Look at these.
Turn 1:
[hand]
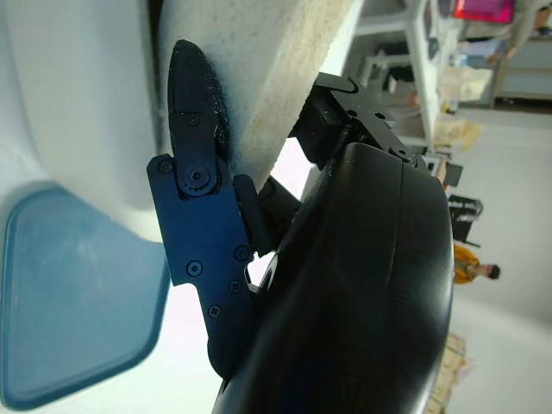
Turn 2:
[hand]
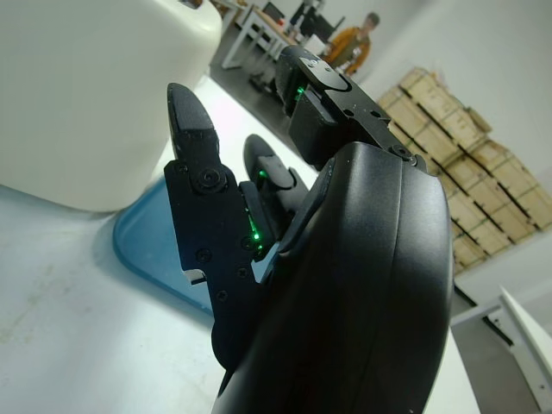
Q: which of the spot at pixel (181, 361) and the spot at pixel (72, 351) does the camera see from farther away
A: spot at pixel (181, 361)
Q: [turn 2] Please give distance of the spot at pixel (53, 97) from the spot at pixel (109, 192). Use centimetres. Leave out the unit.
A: 7.2
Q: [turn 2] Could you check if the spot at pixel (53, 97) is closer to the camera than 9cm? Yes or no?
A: No.
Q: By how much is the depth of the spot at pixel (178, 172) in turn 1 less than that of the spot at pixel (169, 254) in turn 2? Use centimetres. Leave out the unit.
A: 16.4
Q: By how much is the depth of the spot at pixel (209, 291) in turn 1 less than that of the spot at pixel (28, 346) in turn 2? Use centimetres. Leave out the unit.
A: 6.8
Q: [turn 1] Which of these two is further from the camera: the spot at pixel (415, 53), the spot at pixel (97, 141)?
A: spot at pixel (415, 53)
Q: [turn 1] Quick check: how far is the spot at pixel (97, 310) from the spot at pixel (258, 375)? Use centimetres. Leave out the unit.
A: 34.3
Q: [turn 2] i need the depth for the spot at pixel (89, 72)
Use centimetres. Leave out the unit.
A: 13.7
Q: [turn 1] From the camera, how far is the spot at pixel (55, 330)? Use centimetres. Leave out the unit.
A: 28.3
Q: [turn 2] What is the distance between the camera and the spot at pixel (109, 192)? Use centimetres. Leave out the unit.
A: 19.3
